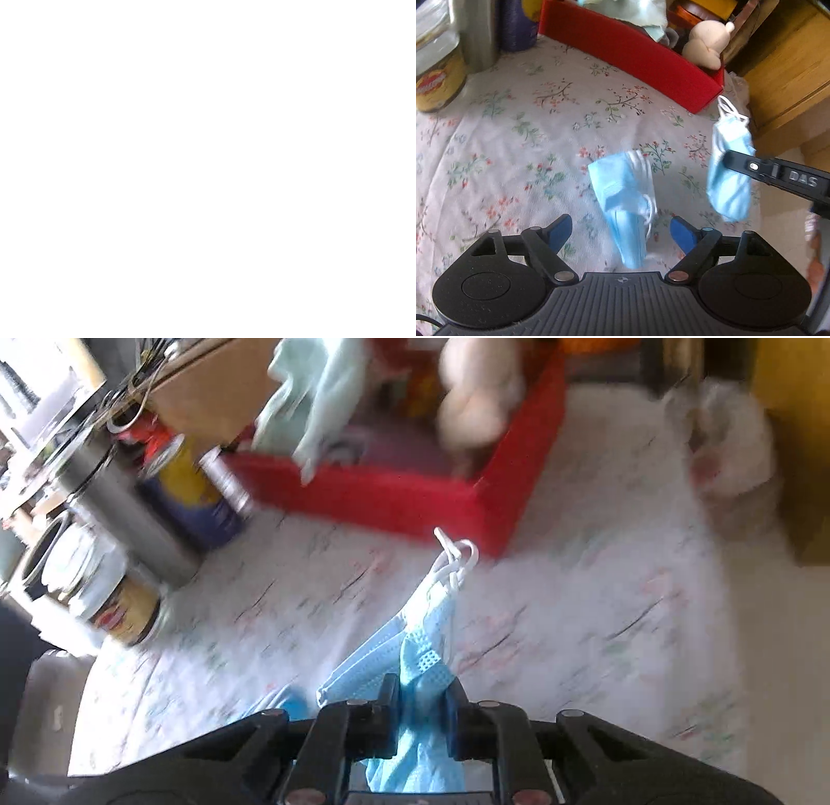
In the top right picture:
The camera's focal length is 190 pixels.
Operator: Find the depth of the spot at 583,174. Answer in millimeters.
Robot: 184 millimeters
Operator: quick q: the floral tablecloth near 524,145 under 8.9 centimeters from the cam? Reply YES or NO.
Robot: NO
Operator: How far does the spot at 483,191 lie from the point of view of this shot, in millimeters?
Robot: 143 millimeters
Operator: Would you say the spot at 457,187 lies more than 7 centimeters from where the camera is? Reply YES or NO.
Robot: YES
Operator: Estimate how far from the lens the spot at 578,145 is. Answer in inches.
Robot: 7.5 inches
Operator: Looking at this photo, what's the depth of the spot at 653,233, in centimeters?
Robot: 19.2 centimeters
